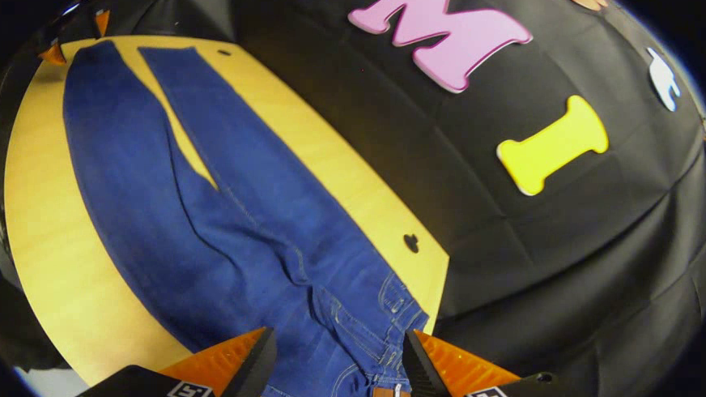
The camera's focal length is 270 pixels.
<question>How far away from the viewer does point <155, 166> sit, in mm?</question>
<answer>232 mm.</answer>
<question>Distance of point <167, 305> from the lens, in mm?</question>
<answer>155 mm.</answer>
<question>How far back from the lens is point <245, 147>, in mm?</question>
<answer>377 mm.</answer>
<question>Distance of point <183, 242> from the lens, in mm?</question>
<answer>204 mm.</answer>
